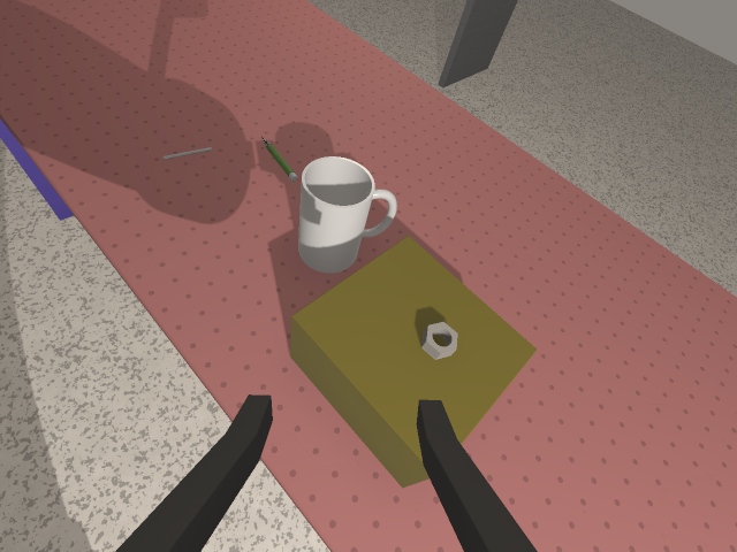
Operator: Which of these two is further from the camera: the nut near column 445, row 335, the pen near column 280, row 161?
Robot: It's the pen.
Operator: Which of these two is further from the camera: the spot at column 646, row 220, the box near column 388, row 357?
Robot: It's the spot at column 646, row 220.
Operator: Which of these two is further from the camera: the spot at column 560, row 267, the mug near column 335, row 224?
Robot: It's the spot at column 560, row 267.
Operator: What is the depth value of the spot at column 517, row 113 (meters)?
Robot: The spot at column 517, row 113 sits about 2.064 m away.
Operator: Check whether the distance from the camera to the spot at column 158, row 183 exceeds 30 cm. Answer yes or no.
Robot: Yes.
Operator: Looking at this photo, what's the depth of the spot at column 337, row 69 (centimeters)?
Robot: I'd estimate 70.6 cm.
